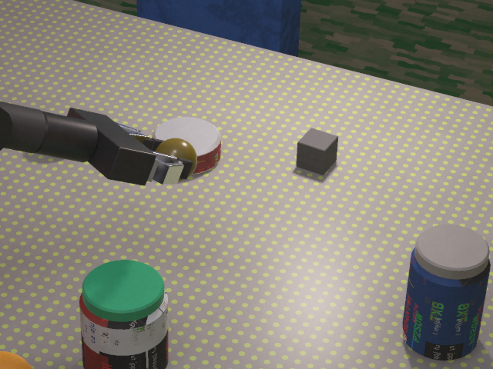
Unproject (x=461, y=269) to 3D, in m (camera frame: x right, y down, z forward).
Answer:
(0.211, 0.084, 1.369)

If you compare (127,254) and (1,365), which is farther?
(127,254)

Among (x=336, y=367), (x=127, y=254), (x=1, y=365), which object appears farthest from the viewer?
(x=127, y=254)

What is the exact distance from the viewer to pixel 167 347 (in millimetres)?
1404

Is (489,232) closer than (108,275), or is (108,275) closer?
(108,275)

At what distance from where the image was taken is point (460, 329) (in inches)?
55.60

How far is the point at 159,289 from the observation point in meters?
1.358

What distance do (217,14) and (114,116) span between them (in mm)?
1672

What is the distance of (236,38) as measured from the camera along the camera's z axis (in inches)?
135.71

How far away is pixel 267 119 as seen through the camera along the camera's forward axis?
5.908 feet

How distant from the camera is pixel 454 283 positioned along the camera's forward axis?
1377mm

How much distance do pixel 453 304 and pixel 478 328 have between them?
0.065 m

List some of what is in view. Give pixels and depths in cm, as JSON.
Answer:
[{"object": "block", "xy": [316, 151], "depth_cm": 168.8}]

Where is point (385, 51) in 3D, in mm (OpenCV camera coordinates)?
(368, -352, 3686)

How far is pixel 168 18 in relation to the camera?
350.1 cm

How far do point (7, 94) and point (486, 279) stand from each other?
2.418 ft

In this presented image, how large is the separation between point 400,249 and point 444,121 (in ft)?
0.918

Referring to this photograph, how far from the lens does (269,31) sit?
3394 millimetres
